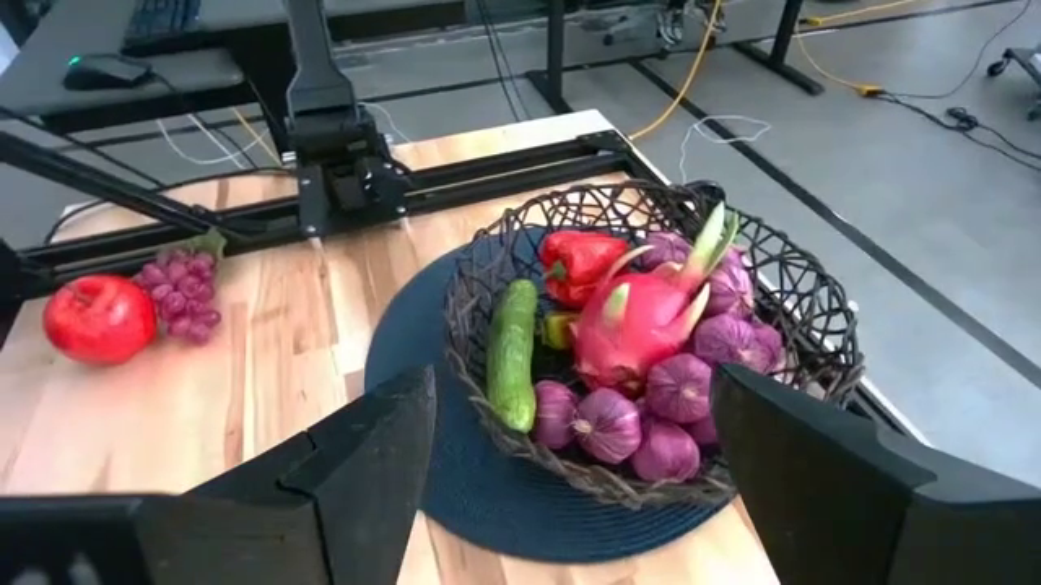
Give your best guess for how wide the green cucumber is. Give it in cm. Tell me briefly.
Looks like 3.4 cm.
The red fruit located at (578, 262) or the pink dragon fruit located at (638, 322), farther from camera? Tell me briefly.
My answer is the red fruit.
need distance the red fruit located at (578, 262) to the pink dragon fruit located at (638, 322)
Give it in cm. Tell me briefly.
Best guess: 9.6 cm.
